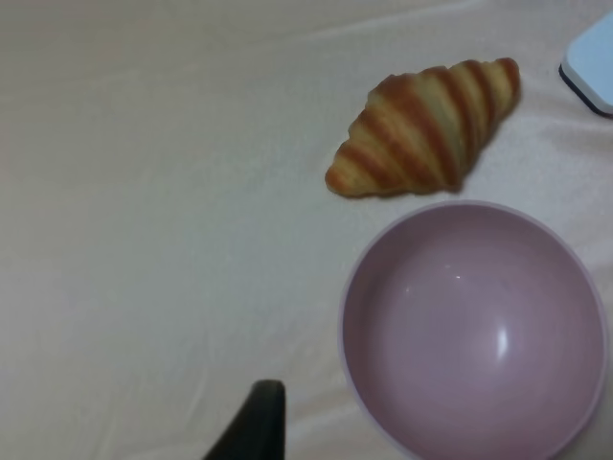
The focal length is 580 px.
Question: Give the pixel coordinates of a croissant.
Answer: (426, 127)

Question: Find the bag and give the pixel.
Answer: not found

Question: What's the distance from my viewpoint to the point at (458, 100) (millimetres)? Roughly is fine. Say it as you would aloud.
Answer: three hundred seventy-five millimetres

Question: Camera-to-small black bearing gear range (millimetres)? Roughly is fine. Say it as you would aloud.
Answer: small black bearing gear not visible

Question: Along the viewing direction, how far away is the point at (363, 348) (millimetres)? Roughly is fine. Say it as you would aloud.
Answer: three hundred forty-five millimetres

